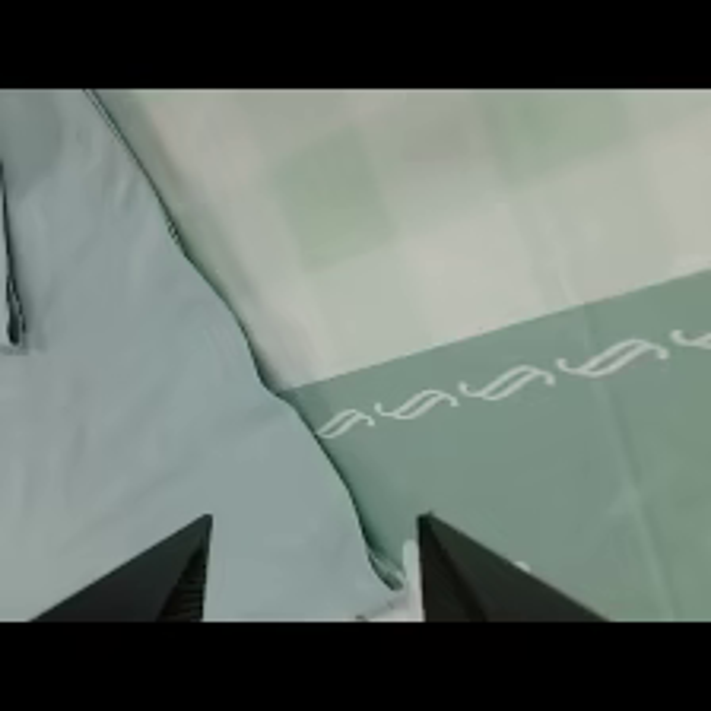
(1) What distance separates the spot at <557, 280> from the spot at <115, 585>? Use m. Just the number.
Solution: 0.173
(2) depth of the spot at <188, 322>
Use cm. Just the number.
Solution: 32.1
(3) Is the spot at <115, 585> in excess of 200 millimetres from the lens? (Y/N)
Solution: N.
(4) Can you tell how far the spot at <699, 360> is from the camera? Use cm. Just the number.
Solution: 23.0
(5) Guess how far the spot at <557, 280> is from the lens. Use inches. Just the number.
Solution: 9.5
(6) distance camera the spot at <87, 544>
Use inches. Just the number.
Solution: 16.0
